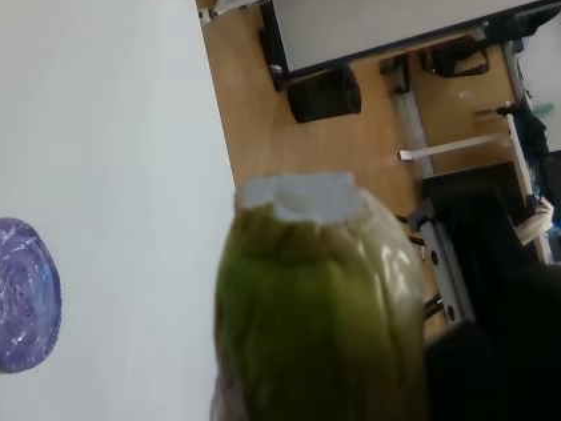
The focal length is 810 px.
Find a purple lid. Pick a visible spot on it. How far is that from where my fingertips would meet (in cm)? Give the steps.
Where the fingertips would meet: pixel (195, 334), depth ~ 12.0 cm
Purple lid: pixel (4, 273), depth ~ 33.5 cm
Forward = object depth - fingertip depth = 33.5 - 12.0 = 21.5 cm
Right of the fingertips ~ -7.2 cm
Down from the fingertips ~ 2.5 cm
Total distance = sqrt(forward**2 + right**2 + down**2) = sqrt(21.5**2 + (-7.2)**2 + 2.5**2) = 22.8 cm
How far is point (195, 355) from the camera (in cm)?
72.2
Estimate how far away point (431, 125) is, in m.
5.640
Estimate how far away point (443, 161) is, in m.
5.652
